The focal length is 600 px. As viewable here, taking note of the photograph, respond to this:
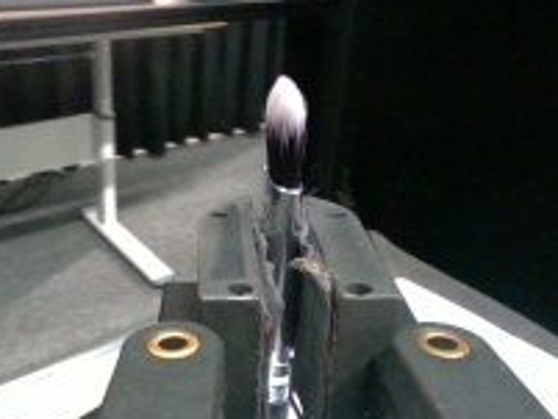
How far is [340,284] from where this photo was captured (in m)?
0.081

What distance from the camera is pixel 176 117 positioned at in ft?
8.150

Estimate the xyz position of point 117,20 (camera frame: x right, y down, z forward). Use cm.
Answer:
(-33.3, -38.8, 122.4)

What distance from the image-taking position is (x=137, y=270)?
1.721 meters

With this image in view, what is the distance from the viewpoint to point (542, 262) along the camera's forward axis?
1.226 meters

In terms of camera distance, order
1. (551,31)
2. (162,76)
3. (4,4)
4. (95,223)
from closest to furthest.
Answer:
1. (551,31)
2. (4,4)
3. (95,223)
4. (162,76)

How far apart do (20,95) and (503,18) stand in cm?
144.0

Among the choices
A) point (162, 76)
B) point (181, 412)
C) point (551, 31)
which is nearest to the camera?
point (181, 412)

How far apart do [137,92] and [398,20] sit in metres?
1.223

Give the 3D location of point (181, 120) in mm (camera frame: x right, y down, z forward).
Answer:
(-411, -370, 2508)

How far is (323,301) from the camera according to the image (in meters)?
0.082

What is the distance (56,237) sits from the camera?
6.139 ft

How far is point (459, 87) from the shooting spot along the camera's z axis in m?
1.305

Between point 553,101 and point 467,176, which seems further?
point 467,176

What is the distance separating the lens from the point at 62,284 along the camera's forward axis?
164.7 cm

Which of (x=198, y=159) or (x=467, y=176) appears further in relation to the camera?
(x=198, y=159)

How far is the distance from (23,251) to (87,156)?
352 millimetres

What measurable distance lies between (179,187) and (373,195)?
922 millimetres

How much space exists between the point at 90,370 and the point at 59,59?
162.8 cm

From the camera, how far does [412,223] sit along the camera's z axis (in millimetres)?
1490

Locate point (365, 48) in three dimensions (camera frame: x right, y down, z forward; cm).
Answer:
(19.5, -37.3, 144.1)

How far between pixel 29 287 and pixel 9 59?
717 mm

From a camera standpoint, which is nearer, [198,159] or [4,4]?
[4,4]
